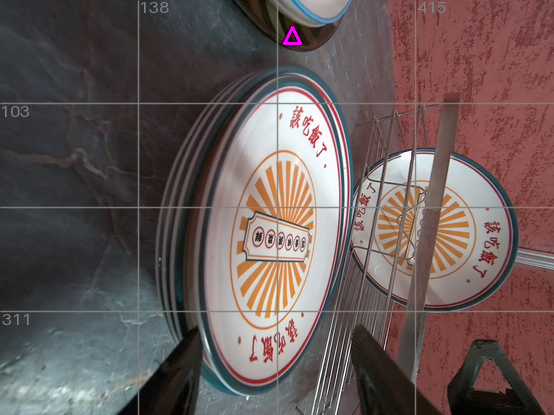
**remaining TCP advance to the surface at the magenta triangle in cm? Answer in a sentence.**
Projected onto the approach axis, the distance from the fingertips to the surface at the magenta triangle comes to 11.5 centimeters.

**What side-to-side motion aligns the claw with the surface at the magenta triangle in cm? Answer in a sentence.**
The lateral move that lines the hand up with the surface at the magenta triangle is 1.2 centimeters to the right.

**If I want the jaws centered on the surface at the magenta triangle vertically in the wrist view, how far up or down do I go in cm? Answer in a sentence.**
The vertical component of the surface at the magenta triangle's offset from the gripper axis, in the wrist image, is 11.2 centimeters up.

